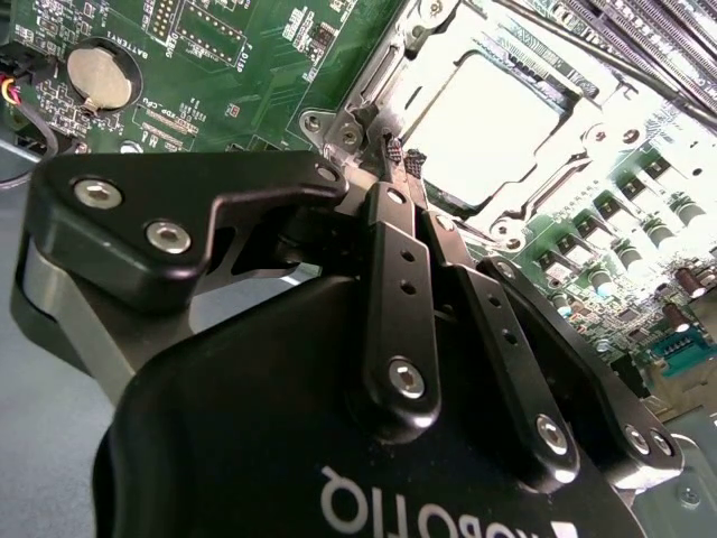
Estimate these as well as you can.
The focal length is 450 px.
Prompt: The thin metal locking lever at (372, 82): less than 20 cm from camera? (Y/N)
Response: Y

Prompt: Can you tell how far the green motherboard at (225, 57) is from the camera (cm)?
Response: 14.1

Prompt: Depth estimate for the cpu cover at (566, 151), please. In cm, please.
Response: 15.0

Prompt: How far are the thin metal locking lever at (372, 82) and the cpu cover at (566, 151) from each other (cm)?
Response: 7.0

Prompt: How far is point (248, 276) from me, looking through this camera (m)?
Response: 0.111

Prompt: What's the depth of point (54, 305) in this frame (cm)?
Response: 7.7

